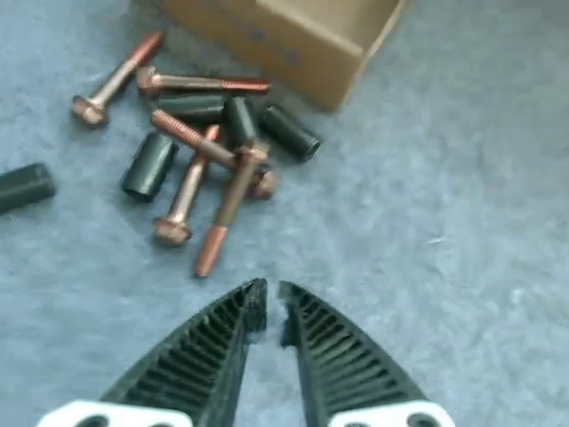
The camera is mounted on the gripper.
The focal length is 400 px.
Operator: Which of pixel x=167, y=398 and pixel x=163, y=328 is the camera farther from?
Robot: Pixel x=163, y=328.
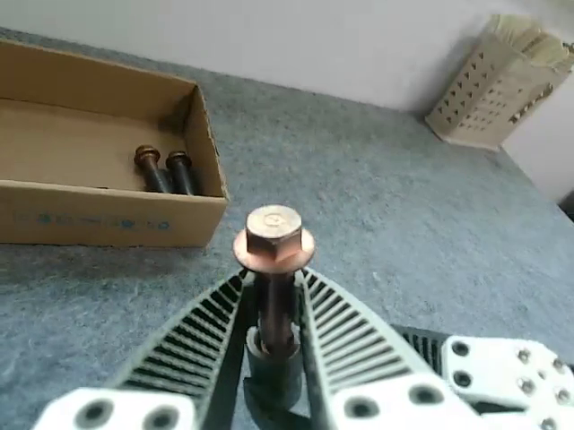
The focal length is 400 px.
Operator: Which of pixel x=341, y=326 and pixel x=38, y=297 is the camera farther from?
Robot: Pixel x=38, y=297.
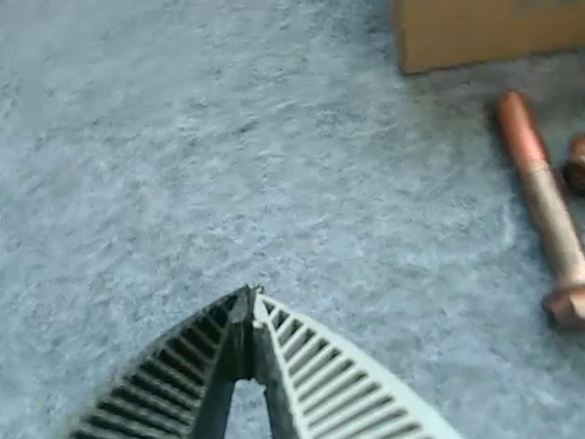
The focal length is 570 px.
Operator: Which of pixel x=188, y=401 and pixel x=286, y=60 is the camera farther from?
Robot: Pixel x=286, y=60.
